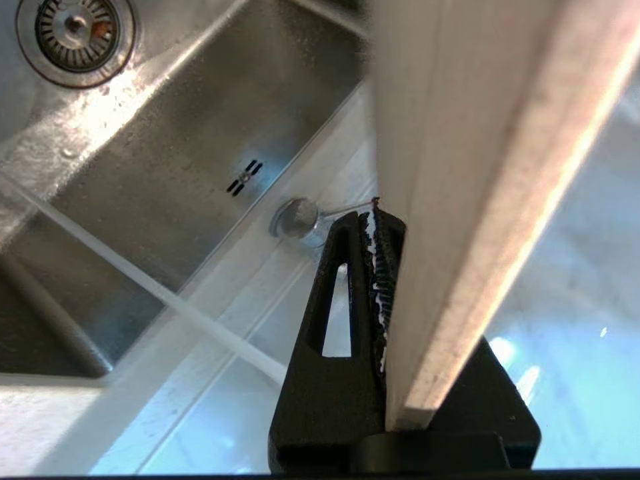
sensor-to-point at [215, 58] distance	54.6 centimeters
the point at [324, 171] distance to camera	54.8 centimeters
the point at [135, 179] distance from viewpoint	50.5 centimeters
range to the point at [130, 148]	51.6 centimeters
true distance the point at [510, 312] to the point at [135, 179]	47.5 centimeters
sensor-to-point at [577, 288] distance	51.2 centimeters
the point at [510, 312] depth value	51.0 centimeters
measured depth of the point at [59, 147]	48.1 centimeters
